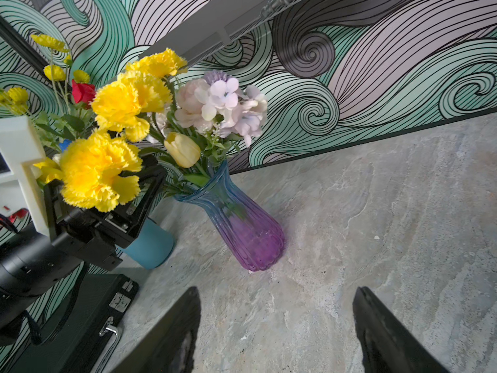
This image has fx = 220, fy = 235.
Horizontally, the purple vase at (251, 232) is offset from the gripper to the left.
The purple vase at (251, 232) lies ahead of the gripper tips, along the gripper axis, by 9.8 in.
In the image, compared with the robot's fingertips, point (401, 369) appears lower.
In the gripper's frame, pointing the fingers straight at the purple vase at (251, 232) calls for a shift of 1.6 in left and 7.0 in down.
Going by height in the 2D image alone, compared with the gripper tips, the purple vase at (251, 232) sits higher.
